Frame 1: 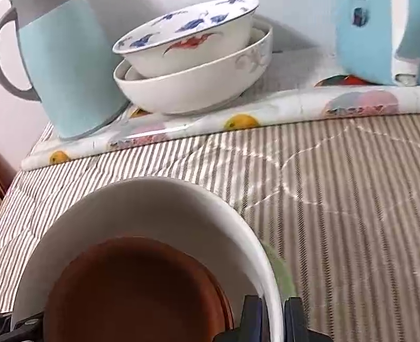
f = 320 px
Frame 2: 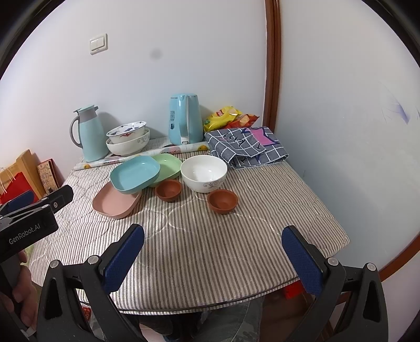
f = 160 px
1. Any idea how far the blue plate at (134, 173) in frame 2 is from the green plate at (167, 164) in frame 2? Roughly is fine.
13 cm
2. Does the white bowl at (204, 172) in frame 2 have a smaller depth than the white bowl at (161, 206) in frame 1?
no
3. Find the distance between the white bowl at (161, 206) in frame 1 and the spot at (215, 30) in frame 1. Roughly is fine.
23 cm
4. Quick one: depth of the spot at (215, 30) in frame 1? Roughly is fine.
30 cm
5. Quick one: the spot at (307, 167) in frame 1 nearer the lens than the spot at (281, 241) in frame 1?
no
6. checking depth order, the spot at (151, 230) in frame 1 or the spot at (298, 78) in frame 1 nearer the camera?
the spot at (151, 230) in frame 1
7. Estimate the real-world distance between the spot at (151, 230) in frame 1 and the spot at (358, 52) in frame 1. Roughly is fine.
31 cm
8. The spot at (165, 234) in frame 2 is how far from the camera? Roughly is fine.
32 cm
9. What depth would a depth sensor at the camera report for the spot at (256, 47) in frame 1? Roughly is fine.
32 cm
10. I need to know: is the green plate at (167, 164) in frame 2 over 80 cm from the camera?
no
